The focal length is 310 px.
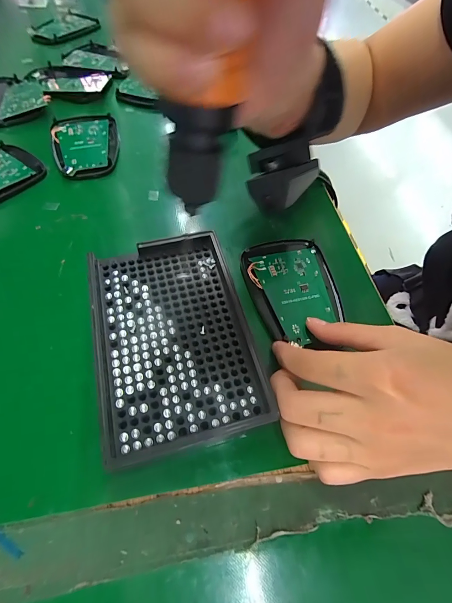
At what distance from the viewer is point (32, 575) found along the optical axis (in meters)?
0.142

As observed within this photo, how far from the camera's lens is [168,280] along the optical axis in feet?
0.699

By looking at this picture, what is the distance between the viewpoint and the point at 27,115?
0.320 meters

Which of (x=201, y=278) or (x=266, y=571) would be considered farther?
(x=201, y=278)

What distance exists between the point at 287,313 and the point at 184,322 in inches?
2.79

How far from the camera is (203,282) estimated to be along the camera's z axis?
21.3cm

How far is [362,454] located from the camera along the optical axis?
14.7 cm

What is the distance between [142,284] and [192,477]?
0.122 metres

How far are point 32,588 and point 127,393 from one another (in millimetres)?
91

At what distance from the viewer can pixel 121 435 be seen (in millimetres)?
162

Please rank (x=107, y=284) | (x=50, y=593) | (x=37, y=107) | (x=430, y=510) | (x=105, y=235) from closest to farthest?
(x=50, y=593) → (x=430, y=510) → (x=107, y=284) → (x=105, y=235) → (x=37, y=107)

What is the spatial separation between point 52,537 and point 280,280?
0.642 ft

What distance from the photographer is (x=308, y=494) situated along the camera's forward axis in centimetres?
16.3

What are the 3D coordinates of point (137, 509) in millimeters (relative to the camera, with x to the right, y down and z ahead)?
(-45, 106, 157)

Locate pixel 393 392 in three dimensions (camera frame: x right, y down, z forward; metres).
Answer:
(0.073, 0.039, 0.134)

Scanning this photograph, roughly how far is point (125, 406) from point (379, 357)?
133mm

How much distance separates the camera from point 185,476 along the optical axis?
0.169 metres

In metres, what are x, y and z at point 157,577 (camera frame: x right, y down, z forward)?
(-0.032, 0.127, 0.143)

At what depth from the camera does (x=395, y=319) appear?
0.315 metres

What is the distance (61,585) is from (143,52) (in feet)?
0.710

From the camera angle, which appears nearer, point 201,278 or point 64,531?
point 64,531

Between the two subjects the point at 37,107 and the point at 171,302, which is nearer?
the point at 171,302

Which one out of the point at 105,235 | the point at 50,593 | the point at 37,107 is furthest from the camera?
the point at 37,107
